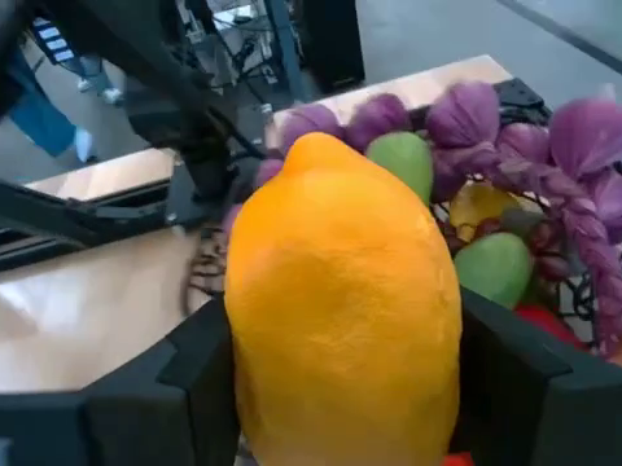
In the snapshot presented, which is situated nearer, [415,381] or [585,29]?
[415,381]

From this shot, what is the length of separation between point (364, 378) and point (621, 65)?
2.495 metres

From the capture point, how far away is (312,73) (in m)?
2.117

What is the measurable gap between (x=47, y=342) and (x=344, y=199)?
450 mm

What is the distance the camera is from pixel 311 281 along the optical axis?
0.072m

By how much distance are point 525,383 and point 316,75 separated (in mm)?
2209

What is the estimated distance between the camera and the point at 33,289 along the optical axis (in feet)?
1.559

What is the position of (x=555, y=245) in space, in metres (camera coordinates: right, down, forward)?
(0.148, 0.007, 0.253)

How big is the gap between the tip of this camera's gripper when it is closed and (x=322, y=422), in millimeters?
38

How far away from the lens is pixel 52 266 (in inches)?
19.51

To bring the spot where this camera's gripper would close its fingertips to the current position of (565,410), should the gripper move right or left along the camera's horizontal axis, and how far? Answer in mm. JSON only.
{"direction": "right", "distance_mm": 27}

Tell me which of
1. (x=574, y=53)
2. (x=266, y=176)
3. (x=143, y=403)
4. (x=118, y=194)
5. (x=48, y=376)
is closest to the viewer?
(x=143, y=403)

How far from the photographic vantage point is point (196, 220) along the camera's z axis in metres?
0.468

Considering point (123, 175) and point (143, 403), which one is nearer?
point (143, 403)

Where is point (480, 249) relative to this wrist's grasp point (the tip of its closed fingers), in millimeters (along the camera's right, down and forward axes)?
(81, -10, 114)

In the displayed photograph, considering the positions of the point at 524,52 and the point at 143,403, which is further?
the point at 524,52

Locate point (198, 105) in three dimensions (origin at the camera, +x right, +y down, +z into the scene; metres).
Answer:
(-0.106, -0.121, 0.393)

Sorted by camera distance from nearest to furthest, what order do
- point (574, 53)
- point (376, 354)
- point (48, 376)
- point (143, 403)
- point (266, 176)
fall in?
1. point (143, 403)
2. point (376, 354)
3. point (266, 176)
4. point (48, 376)
5. point (574, 53)

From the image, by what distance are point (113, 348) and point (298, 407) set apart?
373 millimetres

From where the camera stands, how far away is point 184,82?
377mm

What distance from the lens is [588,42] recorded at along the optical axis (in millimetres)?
2143

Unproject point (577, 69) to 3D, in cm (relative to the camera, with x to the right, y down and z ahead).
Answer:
(125.8, -77.5, 197.4)

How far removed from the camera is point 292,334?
0.240 feet

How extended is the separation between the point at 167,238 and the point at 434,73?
436 mm

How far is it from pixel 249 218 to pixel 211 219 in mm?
404

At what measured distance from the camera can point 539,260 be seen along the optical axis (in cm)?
25.4

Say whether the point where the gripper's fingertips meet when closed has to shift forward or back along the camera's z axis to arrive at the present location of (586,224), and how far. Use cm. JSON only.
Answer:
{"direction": "forward", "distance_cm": 12.6}
